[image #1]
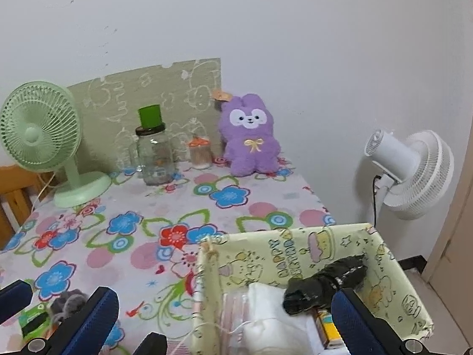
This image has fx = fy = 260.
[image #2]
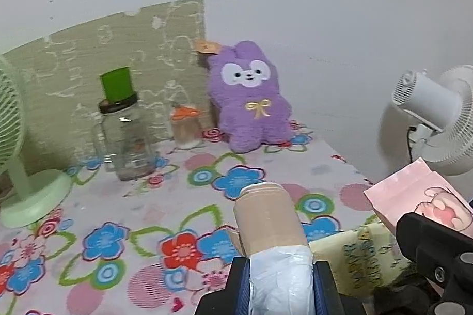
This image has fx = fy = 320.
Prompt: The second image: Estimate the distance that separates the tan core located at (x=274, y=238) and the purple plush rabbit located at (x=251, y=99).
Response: 467 millimetres

